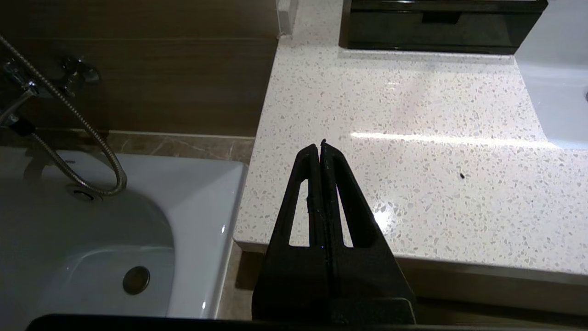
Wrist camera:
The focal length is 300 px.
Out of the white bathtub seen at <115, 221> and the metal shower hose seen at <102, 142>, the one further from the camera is the white bathtub.
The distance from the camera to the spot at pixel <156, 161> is 609 millimetres.
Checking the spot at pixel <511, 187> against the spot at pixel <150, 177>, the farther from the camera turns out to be the spot at pixel <150, 177>.
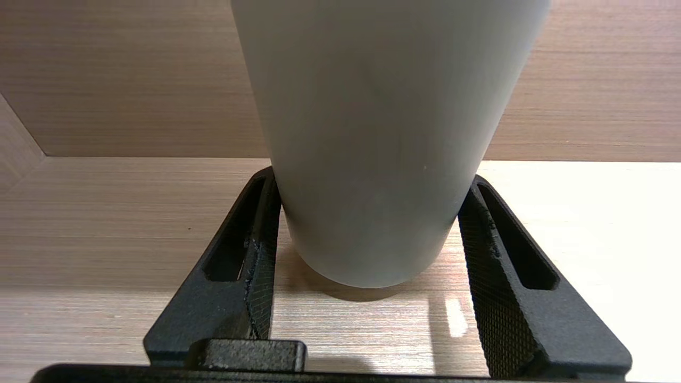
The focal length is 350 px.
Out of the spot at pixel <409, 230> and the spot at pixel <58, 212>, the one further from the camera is the spot at pixel <58, 212>.
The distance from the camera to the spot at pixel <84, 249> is 155 millimetres.
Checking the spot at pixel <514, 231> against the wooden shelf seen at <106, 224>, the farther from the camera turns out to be the wooden shelf seen at <106, 224>.
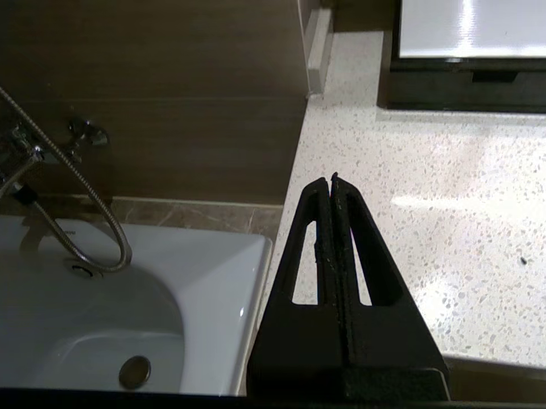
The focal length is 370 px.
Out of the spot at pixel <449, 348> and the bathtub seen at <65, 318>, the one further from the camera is the bathtub seen at <65, 318>.
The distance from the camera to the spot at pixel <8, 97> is 467 millimetres.
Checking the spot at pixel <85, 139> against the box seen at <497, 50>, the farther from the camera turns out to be the spot at pixel <85, 139>.
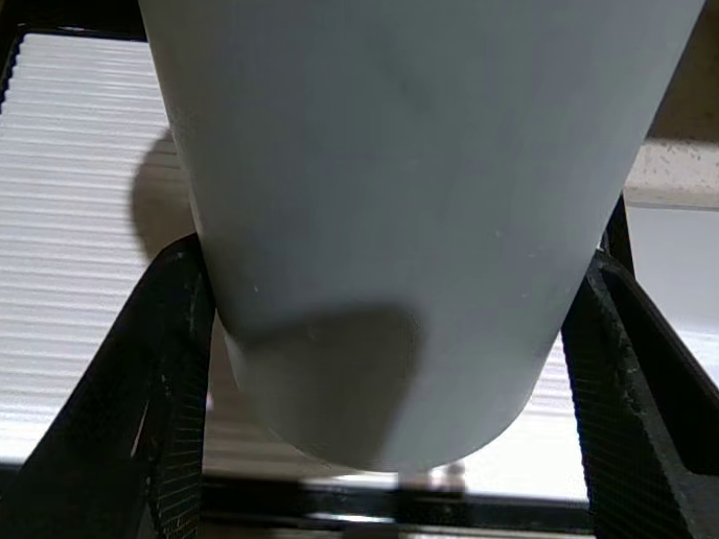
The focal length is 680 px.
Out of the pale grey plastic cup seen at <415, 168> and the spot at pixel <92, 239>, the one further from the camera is the spot at pixel <92, 239>.
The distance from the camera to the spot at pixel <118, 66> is 235 millimetres.
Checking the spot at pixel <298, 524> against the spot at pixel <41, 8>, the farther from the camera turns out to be the spot at pixel <41, 8>.
